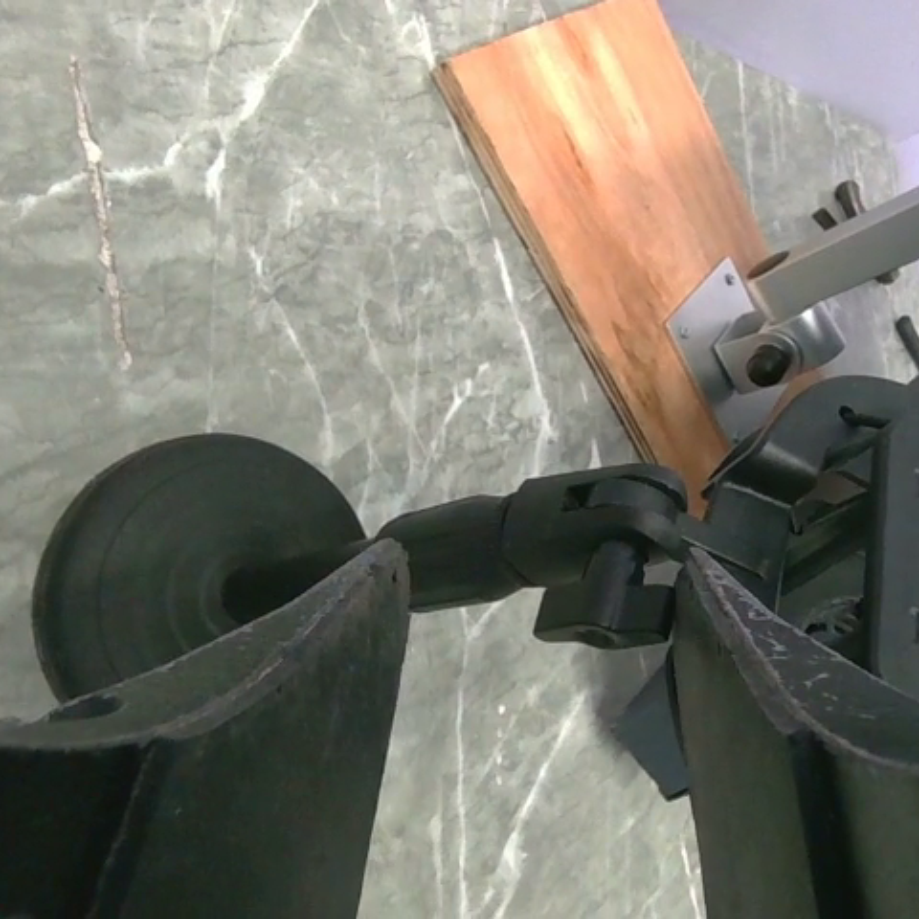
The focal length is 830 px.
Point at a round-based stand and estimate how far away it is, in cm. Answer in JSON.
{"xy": [211, 506], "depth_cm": 26.1}
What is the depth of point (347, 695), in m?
0.110
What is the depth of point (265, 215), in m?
0.315
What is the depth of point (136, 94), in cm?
28.6
